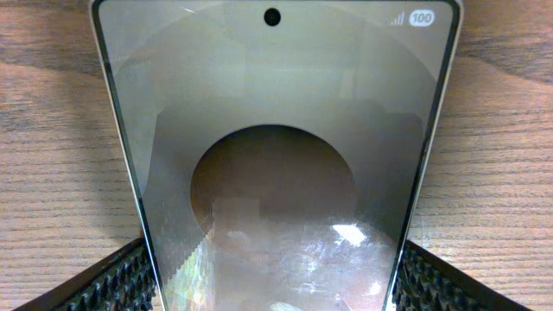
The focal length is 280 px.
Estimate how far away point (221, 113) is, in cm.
6.6
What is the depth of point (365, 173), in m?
0.073
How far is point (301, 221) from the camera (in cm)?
8.0
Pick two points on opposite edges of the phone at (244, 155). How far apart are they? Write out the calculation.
True size ~ 7.6 cm
Edge pixels: (125, 155), (427, 155)
Size in the image = 427 - 125 = 302 px
